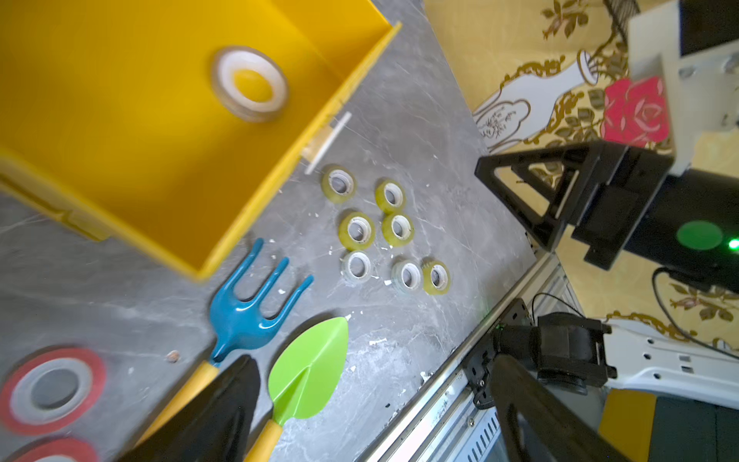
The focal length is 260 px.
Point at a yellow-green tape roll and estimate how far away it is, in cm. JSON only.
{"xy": [355, 228], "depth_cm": 36.7}
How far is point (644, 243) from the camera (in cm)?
15.4
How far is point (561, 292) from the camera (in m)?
0.598
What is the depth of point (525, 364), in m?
0.377
